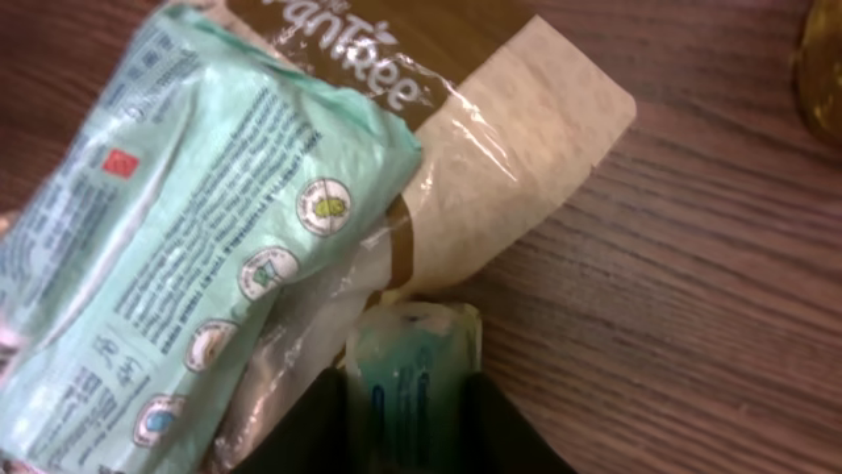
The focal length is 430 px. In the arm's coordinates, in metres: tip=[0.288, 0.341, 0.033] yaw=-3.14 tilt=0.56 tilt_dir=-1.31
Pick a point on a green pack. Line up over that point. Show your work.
Green pack: at (232, 173)
Where the gripper would land: (416, 391)
Offset right in the picture: about -0.041 m
Offset up in the picture: about 0.048 m
Picture right, in the arm's axes = (cos(yaw), sin(yaw)) = (cos(-3.14), sin(-3.14)) = (-1.000, -0.002)
Picture up, in the arm's axes = (-sin(yaw), cos(yaw)) = (0.002, -1.000)
Move = offset right * picture right + offset up * picture up = -0.041 * (-1.000, -0.002) + 0.048 * (0.002, -1.000) = (0.041, -0.048) m
Target = tip + move = (0.288, 0.341) + (0.041, -0.048) = (0.329, 0.293) m
Distance to move = sqrt(0.041^2 + (-0.048)^2) = 0.063 m
Lined up to begin with (within 0.02 m)? 0.063 >= 0.02, so no
